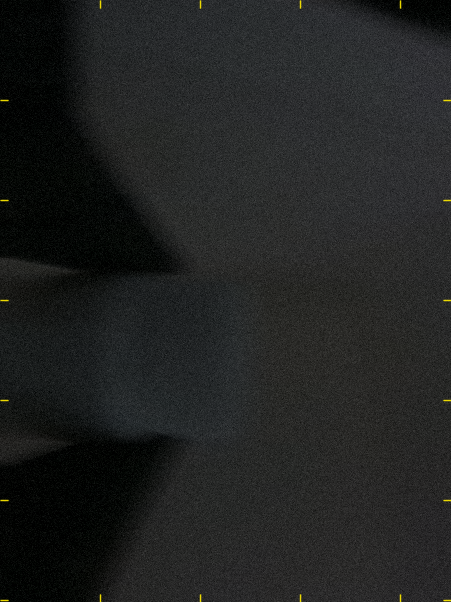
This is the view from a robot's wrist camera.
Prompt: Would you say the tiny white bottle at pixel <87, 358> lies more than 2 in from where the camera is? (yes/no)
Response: yes

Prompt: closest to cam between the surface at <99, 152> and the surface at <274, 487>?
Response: Looks like the surface at <99, 152>.

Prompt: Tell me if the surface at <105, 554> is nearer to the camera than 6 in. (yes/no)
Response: yes

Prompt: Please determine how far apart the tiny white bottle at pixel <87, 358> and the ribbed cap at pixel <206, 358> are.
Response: The distance is about 0.9 in.

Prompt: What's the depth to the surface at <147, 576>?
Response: 9.8 in.

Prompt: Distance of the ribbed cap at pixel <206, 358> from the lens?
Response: About 3.1 in from the camera.

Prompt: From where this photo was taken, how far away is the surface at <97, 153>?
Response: It's 2.6 in away.

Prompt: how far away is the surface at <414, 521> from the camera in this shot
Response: Approximately 11.7 in.

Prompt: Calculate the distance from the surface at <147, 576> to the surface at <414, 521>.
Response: 7.8 in

